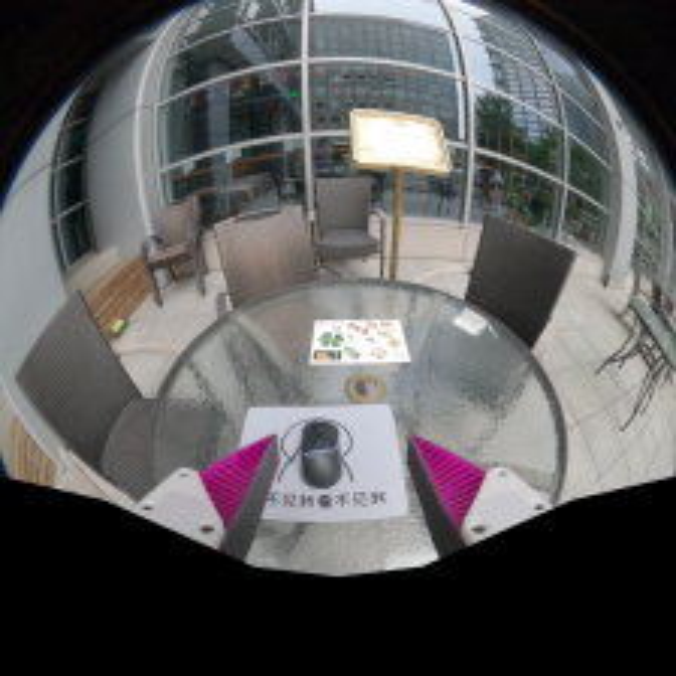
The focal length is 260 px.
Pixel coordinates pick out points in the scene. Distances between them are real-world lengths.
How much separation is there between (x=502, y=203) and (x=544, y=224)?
86.7cm

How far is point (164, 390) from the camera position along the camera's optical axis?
499 millimetres

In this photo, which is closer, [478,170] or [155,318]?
[155,318]

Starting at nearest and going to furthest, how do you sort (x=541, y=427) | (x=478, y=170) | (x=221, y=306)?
(x=541, y=427), (x=221, y=306), (x=478, y=170)

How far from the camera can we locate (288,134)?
2081 mm

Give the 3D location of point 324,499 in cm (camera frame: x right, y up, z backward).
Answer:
(-2.1, -24.0, -33.7)

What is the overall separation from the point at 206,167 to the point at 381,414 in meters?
3.298

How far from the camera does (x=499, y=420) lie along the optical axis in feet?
1.373

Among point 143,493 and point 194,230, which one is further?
point 194,230

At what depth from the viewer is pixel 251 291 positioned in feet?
4.493

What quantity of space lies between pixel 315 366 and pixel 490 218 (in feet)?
3.821

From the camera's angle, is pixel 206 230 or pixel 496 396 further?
pixel 206 230

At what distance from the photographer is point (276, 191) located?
2706 millimetres

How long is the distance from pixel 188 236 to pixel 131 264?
0.902m

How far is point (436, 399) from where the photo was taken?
473 millimetres

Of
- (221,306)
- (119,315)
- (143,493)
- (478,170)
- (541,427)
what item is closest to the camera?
(541,427)

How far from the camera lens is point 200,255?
2539mm

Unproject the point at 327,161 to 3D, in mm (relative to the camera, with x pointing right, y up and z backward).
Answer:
(-119, 1864, -2351)

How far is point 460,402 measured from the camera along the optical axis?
0.463 metres

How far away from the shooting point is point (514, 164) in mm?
2103

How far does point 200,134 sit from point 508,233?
3341mm

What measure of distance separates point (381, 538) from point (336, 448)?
160mm

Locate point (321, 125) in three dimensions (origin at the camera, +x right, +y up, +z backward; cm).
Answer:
(-18.1, 221.5, -208.1)
